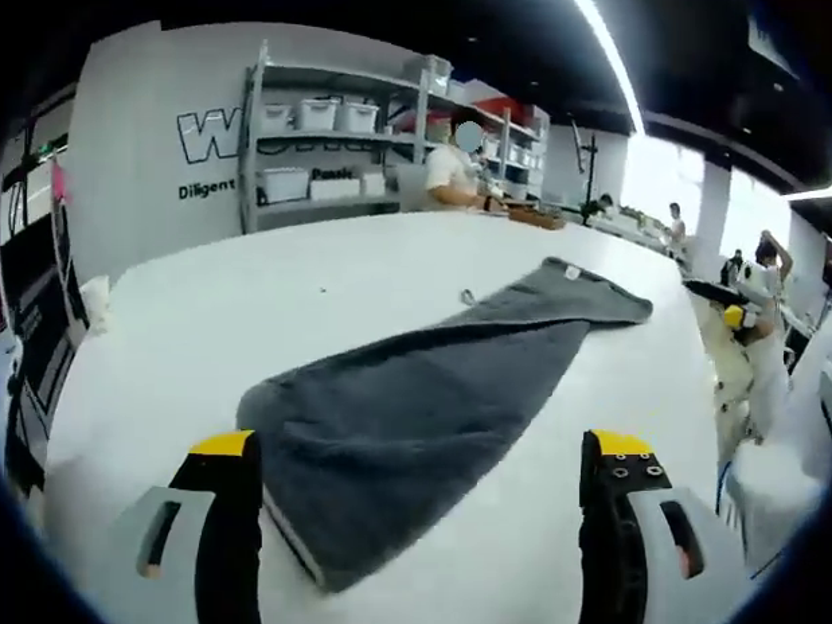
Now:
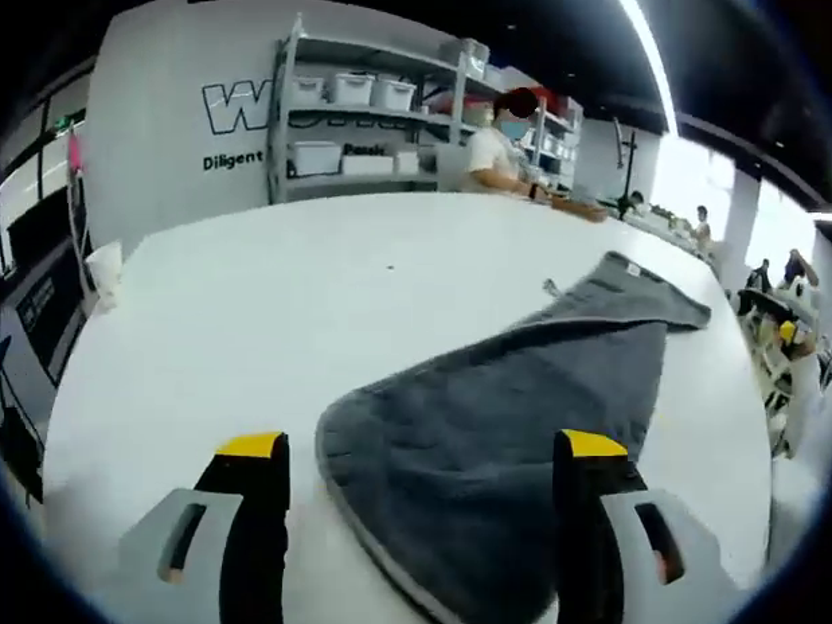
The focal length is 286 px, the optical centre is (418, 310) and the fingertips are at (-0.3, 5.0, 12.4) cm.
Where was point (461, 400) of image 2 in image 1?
[347, 388]
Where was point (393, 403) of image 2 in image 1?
[294, 390]
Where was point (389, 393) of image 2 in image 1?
[290, 383]
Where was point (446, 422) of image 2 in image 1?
[333, 405]
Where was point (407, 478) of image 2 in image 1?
[294, 444]
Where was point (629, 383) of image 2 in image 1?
[520, 379]
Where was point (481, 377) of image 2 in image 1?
[364, 373]
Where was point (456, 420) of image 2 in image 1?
[341, 403]
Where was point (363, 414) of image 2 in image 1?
[269, 399]
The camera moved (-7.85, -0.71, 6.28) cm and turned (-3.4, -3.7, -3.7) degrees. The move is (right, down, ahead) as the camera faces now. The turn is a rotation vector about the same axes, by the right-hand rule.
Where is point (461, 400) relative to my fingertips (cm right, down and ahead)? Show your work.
Same point in image 1: (347, 388)
Lens distortion: too large to triangulate
Estimated depth ≈ 18.5 cm
Right of the camera ≈ 2.9 cm
Down from the camera ≈ 6.0 cm
From the fingertips = (right, down, depth) - fingertips = (2.9, 6.0, 18.5) - (-0.3, 5.0, 12.4) = (3.2, 1.0, 6.1) cm
Between the fingers? no
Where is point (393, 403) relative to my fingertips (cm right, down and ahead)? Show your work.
Same point in image 1: (294, 390)
Lens distortion: too large to triangulate
Estimated depth ≈ 17.1 cm
Right of the camera ≈ -1.6 cm
Down from the camera ≈ 5.8 cm
From the fingertips = (right, down, depth) - fingertips = (-1.6, 5.8, 17.1) - (-0.3, 5.0, 12.4) = (-1.3, 0.8, 4.7) cm
Between the fingers? no
